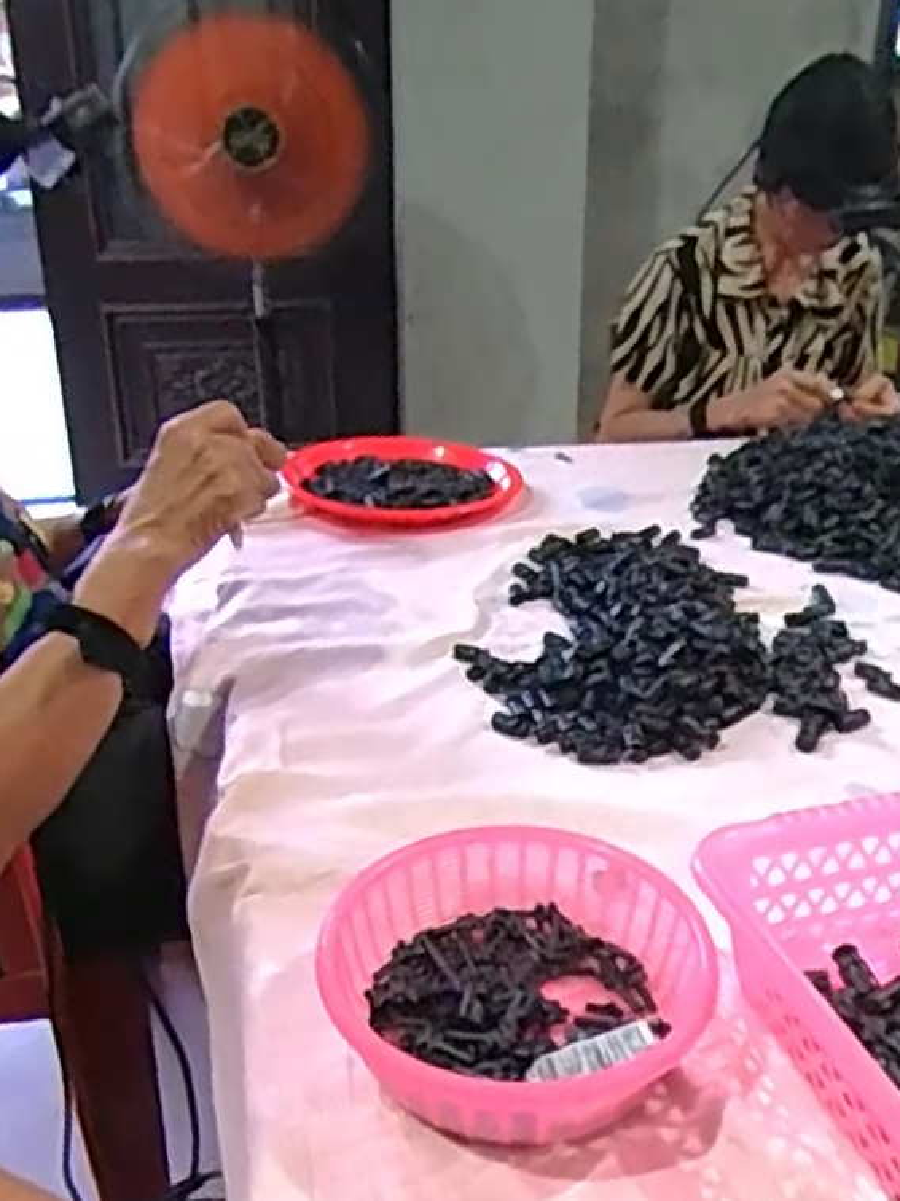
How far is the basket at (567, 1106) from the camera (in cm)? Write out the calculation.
Edge pixels: (317, 984), (719, 984)
Real span ≈ 18.1 cm
Span in the image = 719 - 317 = 402 px
Focal length ≈ 1100 px
Distance from the camera = focal length * real span / span in the image = 1100 * 18.1 / 402 = 49.5 cm
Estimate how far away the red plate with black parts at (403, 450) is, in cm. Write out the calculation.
Edge pixels: (286, 483), (525, 483)
Real span ≈ 26.5 cm
Span in the image = 525 - 286 = 239 px
Distance from the camera = focal length * real span / span in the image = 1100 * 26.5 / 239 = 122.0 cm
